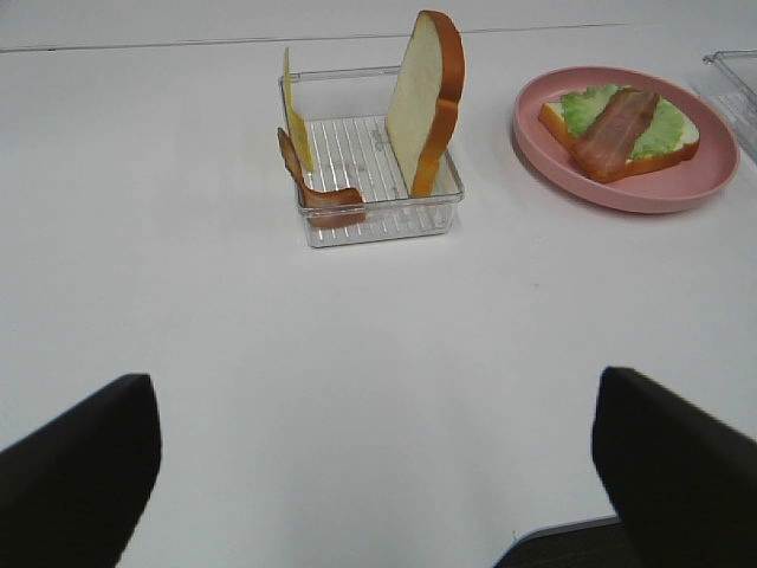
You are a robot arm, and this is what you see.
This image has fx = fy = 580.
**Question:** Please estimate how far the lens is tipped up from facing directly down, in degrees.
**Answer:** about 38°

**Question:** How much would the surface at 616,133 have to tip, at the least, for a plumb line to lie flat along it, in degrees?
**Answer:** about 85°

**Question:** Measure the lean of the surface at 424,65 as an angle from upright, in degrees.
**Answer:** about 8°

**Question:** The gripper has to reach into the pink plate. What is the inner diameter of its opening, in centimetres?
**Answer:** about 19.4 cm

